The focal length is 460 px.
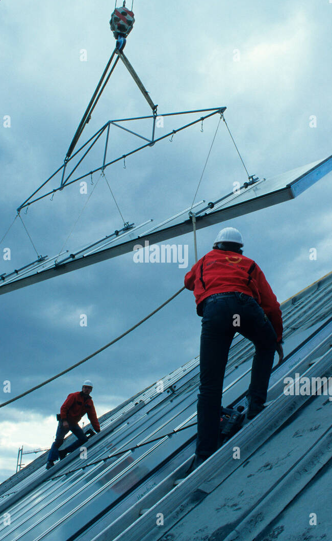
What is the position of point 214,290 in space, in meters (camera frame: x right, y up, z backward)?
(0.39, -0.16, -3.69)

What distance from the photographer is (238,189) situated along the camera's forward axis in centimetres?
820

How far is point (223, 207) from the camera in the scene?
7675 millimetres

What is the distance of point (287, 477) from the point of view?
255cm

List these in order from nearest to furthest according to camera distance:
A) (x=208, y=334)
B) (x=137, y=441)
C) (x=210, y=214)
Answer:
(x=208, y=334) → (x=137, y=441) → (x=210, y=214)

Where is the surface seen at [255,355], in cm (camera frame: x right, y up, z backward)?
(73, -69, -375)

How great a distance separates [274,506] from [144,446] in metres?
3.16

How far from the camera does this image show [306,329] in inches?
254

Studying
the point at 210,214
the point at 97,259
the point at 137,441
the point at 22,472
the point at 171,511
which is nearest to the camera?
the point at 171,511

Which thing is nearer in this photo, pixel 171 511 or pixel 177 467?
pixel 171 511

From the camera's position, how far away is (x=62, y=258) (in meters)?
10.1

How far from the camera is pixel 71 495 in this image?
17.2 feet

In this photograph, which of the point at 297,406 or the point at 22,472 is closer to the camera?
the point at 297,406

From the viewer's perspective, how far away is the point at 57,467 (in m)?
8.74

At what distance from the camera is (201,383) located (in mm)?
3481

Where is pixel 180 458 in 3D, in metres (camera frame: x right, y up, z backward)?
(0.13, -1.61, -3.93)

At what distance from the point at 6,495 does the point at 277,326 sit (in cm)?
882

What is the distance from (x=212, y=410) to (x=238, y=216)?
4.70 metres

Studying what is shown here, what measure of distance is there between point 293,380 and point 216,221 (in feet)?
14.8

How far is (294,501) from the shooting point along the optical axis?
233 cm

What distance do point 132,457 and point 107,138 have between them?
240 inches

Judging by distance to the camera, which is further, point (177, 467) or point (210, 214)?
point (210, 214)

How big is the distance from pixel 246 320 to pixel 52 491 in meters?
4.61
